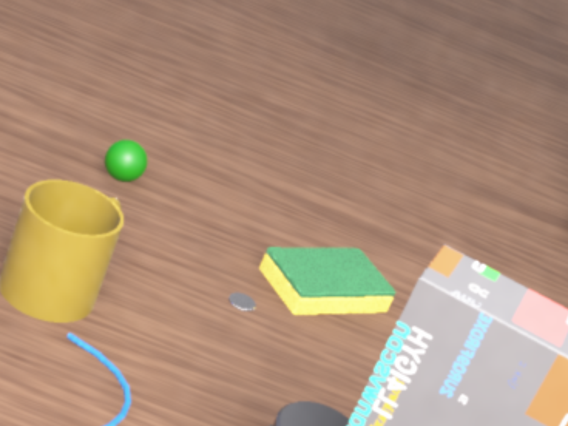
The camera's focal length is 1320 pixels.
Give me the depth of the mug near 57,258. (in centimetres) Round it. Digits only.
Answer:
99
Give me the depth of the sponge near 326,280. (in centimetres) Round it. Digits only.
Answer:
117
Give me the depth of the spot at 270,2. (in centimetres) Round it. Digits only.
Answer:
181
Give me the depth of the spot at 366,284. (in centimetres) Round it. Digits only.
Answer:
119
